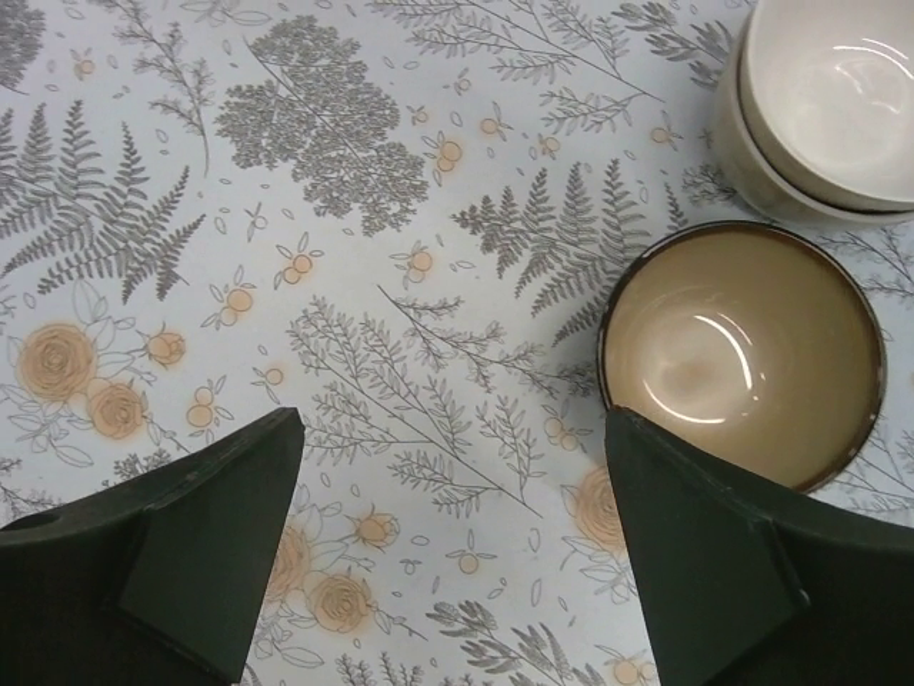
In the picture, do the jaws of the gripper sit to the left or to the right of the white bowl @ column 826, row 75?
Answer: left
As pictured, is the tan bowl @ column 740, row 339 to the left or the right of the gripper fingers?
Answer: right
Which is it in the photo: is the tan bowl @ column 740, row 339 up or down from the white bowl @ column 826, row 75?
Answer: down
